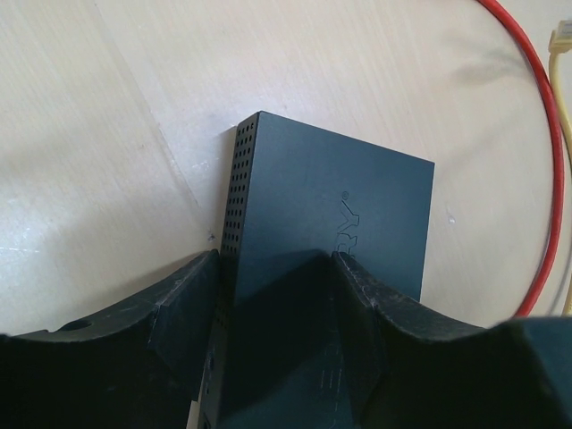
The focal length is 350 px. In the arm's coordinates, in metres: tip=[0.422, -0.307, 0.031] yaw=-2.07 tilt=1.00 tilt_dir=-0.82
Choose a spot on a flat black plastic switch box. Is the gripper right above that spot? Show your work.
Flat black plastic switch box: at (330, 214)
Where the gripper would land: (274, 257)
Error right in the image: about 0.021 m
Error up in the image: about 0.018 m
Image right, in the arm's axes = (cos(yaw), sin(yaw)) = (cos(-2.07), sin(-2.07)) = (-0.479, -0.878)
Image up, in the arm's axes = (-sin(yaw), cos(yaw)) = (0.878, -0.479)
Move = error right * image right + error up * image up = 0.021 * (-0.479, -0.878) + 0.018 * (0.878, -0.479) = (0.006, -0.027) m
Target = tip + move = (0.422, -0.307) + (0.006, -0.027) = (0.428, -0.334) m
Length of the move = sqrt(0.006^2 + (-0.027)^2) = 0.028 m
Lined up (within 0.02 m)? 0.028 >= 0.02, so no
